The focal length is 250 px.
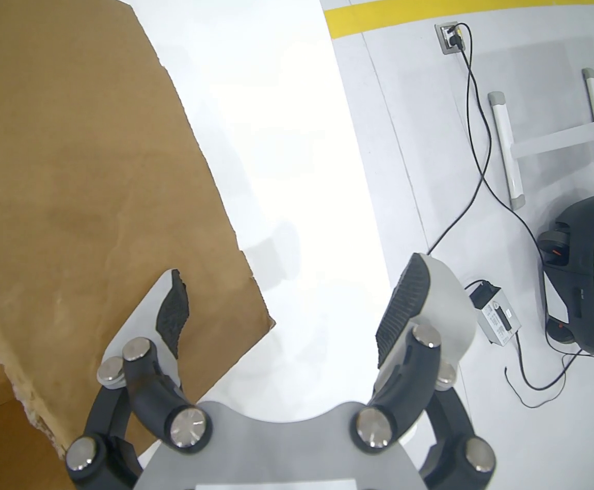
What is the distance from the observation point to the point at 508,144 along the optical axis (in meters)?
0.923

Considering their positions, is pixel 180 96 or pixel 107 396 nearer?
pixel 107 396

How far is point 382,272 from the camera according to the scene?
0.285 m

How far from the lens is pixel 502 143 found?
0.929 meters

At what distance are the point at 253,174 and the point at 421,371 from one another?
0.214m

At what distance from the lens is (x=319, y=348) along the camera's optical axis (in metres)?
0.272

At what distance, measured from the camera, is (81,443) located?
0.192 ft

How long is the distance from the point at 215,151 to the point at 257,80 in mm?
84

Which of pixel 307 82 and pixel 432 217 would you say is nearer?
pixel 307 82

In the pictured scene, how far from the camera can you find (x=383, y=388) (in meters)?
0.067

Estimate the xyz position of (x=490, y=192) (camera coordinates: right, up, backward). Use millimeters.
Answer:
(763, 204, -954)

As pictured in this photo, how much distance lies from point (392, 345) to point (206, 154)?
224 mm

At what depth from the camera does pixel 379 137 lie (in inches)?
33.72

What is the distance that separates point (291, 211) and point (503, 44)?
4.398 feet

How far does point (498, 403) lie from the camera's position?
1080 mm

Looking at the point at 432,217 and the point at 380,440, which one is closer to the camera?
the point at 380,440

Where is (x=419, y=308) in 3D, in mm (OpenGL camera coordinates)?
(40, -22, -81)

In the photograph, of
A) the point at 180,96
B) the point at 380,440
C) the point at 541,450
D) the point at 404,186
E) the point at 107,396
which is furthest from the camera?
the point at 541,450

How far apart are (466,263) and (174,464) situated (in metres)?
1.135

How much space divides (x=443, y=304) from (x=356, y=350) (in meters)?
0.227

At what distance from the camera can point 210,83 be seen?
0.228m

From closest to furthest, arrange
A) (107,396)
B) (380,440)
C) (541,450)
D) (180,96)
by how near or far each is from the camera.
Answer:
(380,440) → (107,396) → (180,96) → (541,450)

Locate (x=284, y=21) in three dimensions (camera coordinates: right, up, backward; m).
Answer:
(-0.014, 0.227, -0.241)
